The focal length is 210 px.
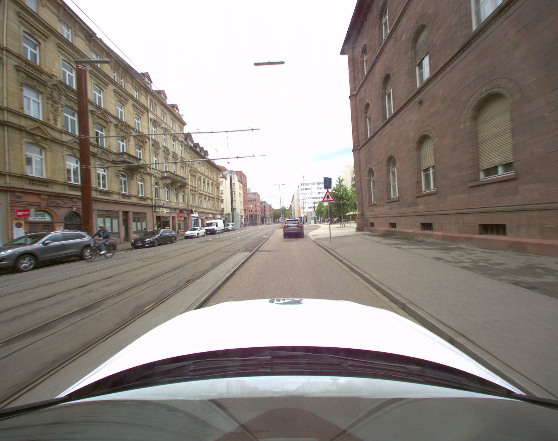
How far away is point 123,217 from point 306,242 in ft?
66.1

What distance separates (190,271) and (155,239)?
1396cm

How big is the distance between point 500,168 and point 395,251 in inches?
168

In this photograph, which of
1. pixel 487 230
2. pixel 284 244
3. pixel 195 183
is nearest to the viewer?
pixel 487 230

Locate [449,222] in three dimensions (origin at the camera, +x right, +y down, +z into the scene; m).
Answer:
(6.85, 0.14, 8.58)

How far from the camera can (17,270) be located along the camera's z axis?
895cm

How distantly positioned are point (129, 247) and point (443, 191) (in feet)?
76.3

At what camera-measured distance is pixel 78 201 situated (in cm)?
1650

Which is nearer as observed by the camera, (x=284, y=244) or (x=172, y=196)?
(x=284, y=244)

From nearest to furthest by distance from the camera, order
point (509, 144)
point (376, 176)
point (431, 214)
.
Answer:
point (509, 144) < point (431, 214) < point (376, 176)

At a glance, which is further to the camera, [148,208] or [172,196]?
[172,196]

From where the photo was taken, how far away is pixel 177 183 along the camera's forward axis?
1211 inches

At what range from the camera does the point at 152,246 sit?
17590mm

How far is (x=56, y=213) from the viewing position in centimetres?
1510

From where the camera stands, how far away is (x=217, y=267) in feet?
22.8

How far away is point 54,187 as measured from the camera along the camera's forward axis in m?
14.9

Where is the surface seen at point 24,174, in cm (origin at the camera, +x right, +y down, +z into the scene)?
(-1637, -281, 1321)

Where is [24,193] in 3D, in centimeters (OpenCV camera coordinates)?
(-1622, -162, 1309)

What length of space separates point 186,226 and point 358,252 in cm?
3237

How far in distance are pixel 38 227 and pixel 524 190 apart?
24.7 metres

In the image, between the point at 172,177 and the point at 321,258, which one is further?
the point at 172,177

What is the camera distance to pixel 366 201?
17.5 meters

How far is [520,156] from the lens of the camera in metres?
5.98
